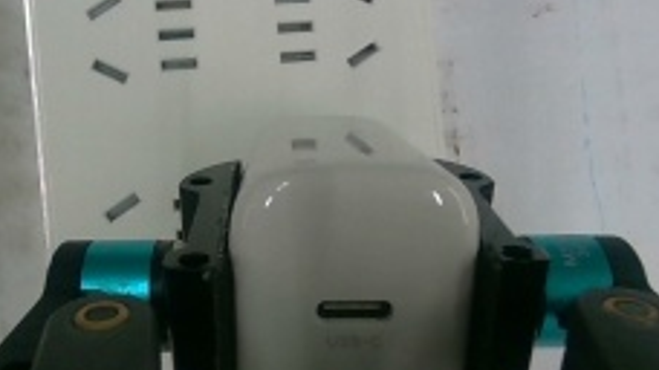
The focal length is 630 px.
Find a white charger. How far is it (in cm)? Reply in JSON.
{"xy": [354, 229], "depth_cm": 8.3}
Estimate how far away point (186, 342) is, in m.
0.08
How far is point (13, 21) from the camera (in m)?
0.16
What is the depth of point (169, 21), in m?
0.13
